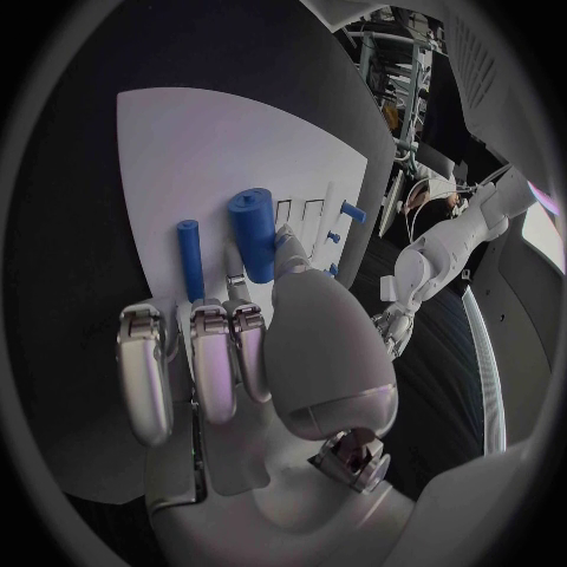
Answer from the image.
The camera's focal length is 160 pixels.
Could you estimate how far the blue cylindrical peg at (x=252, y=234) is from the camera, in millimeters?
approx. 112 millimeters
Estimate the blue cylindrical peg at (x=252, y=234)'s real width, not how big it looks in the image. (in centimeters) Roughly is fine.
approx. 3 centimeters
